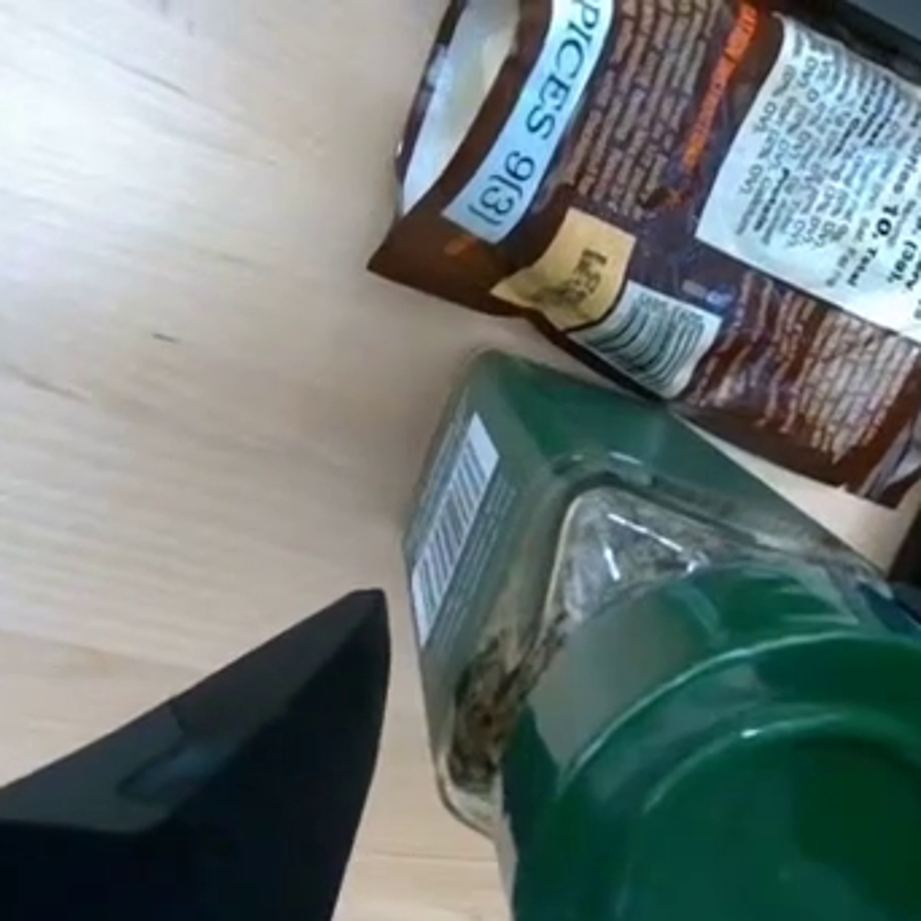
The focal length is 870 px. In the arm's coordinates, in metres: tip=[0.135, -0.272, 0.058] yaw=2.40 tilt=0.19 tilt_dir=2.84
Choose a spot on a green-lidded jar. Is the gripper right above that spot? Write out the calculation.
Green-lidded jar: at (760, 728)
Going straight down, the gripper lands at: (624, 631)
Gap right in the image ~ -0.002 m
Gap up in the image ~ 0.014 m (measured in the arm's xy plane; from this camera angle, the point appears below the landing spot)
Image right, in the arm's axes = (cos(yaw), sin(yaw)) = (cos(2.40), sin(2.40)) = (-0.737, 0.675)
Image up, in the arm's axes = (-sin(yaw), cos(yaw)) = (-0.675, -0.737)
Move = gap right * image right + gap up * image up = -0.002 * (-0.737, 0.675) + 0.014 * (-0.675, -0.737) = (-0.008, -0.012) m
Goal = tip + move = (0.135, -0.272) + (-0.008, -0.012) = (0.127, -0.284) m
Distance to move = sqrt((-0.008)**2 + (-0.012)**2) = 0.014 m
Lined up (within 0.02 m)? 0.014 < 0.02, so yes
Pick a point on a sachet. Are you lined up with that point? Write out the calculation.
Sachet: at (760, 219)
Going straight down, the gripper lands at: (624, 631)
Gap right in the image ~ 0.036 m
Gap up in the image ~ 0.051 m
Image right, in the arm's axes = (cos(yaw), sin(yaw)) = (cos(2.40), sin(2.40)) = (-0.737, 0.675)
Image up, in the arm's axes = (-sin(yaw), cos(yaw)) = (-0.675, -0.737)
Move = gap right * image right + gap up * image up = 0.036 * (-0.737, 0.675) + 0.051 * (-0.675, -0.737) = (-0.061, -0.013) m
Goal = tip + move = (0.135, -0.272) + (-0.061, -0.013) = (0.074, -0.285) m
Distance to move = sqrt((-0.061)**2 + (-0.013)**2) = 0.062 m
Lined up (within 0.02 m)? 0.062 >= 0.02, so no
